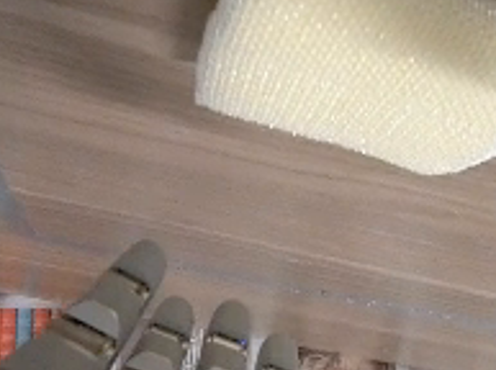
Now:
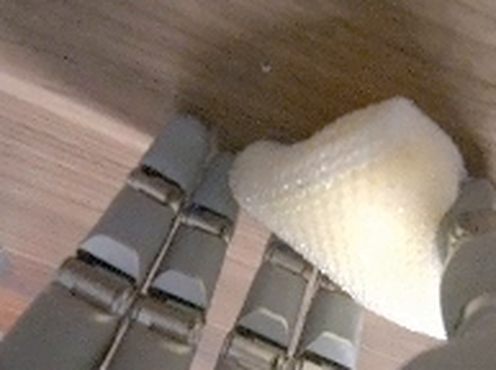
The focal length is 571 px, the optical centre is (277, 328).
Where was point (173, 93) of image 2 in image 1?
out of view
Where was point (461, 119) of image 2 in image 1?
out of view
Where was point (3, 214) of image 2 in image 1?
[10, 150]
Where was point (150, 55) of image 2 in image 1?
out of view
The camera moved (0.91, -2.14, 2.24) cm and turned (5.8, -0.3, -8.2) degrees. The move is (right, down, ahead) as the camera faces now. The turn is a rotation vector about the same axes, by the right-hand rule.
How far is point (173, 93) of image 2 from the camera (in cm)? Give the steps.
Same point in image 1: out of view, so can't triangulate
Estimated depth ≈ 15.2 cm
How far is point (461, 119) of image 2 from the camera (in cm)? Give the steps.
Same point in image 1: out of view, so can't triangulate
Estimated depth ≈ 13.0 cm
